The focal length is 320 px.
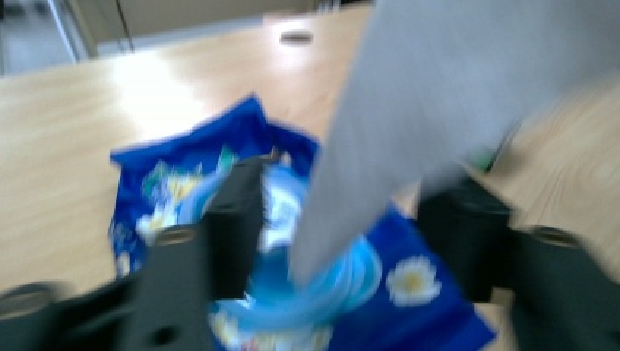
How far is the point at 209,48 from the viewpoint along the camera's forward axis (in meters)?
0.414

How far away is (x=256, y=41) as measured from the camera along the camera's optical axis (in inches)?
17.43

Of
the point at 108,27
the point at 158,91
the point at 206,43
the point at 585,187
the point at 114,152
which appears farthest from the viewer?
the point at 108,27

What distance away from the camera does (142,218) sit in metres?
0.166

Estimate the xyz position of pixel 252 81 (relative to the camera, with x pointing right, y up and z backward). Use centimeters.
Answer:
(-6.1, 10.2, -34.7)

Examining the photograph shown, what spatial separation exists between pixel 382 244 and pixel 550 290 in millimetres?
113

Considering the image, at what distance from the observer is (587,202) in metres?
0.220

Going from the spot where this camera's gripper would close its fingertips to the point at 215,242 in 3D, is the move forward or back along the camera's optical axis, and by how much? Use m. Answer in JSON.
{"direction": "back", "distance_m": 0.039}

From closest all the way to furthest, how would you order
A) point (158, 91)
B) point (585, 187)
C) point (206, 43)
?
1. point (585, 187)
2. point (158, 91)
3. point (206, 43)

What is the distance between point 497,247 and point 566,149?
0.269 metres

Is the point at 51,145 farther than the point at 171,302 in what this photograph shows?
Yes

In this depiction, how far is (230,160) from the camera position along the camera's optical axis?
0.722 feet

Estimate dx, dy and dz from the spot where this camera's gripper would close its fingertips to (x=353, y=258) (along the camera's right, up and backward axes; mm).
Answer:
(11, -34, -42)

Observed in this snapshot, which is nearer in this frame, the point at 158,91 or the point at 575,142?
the point at 575,142

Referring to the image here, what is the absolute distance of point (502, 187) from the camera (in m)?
0.228

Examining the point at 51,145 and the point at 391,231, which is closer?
the point at 391,231

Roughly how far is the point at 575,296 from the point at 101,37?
1.592 meters

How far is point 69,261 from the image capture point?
172 mm

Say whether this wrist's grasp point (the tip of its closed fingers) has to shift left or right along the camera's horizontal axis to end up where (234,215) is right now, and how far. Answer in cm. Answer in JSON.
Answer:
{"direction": "left", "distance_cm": 2.8}

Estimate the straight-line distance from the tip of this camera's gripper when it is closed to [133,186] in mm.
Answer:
126

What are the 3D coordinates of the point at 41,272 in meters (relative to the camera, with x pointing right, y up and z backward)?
(-0.141, -0.052, -0.166)

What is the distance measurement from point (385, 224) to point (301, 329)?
7.2 cm

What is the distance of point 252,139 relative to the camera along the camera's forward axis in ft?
0.734

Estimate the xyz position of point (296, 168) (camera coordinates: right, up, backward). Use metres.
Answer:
(-0.008, 0.004, -0.215)

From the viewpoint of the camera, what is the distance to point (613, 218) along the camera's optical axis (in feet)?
0.687

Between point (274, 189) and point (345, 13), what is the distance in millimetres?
491

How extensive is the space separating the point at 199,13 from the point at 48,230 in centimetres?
148.3
